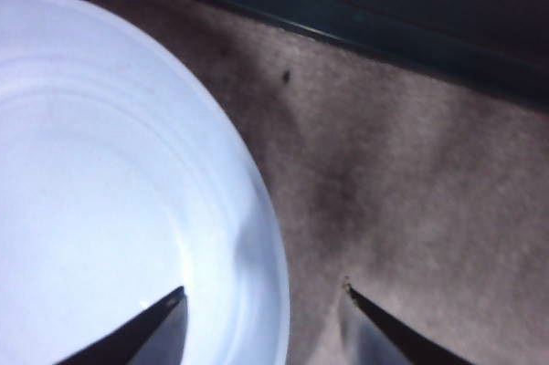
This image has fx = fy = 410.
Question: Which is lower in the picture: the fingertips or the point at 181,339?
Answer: The point at 181,339

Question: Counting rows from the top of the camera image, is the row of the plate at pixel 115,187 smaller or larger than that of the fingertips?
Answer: Smaller

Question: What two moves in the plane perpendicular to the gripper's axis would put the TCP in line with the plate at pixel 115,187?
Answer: 0.058 m to the left / 0.025 m up

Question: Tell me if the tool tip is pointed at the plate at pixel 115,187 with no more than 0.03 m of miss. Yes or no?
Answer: No

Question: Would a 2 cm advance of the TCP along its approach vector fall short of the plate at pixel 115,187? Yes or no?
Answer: Yes

